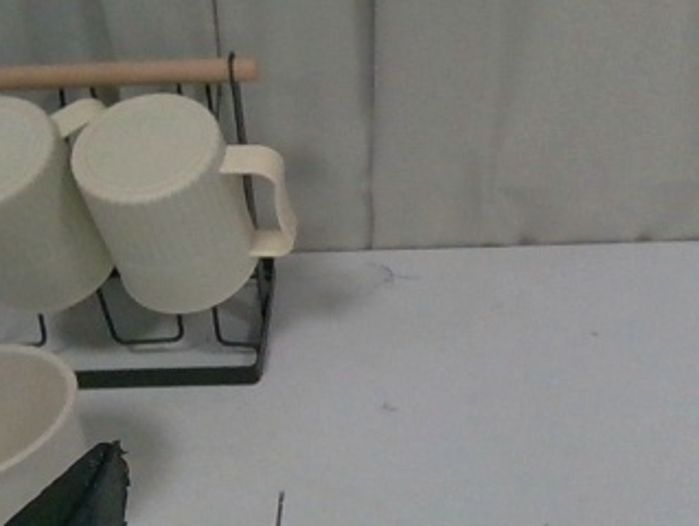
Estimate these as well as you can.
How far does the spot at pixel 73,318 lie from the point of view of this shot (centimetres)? 58.2 cm.
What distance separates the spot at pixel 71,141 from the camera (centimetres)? 45.8 cm.
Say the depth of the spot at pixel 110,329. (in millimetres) 548 mm.
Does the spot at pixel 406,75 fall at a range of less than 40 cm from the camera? No.
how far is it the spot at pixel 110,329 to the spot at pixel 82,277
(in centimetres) 6.9 cm.
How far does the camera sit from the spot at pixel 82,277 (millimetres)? 488 mm.
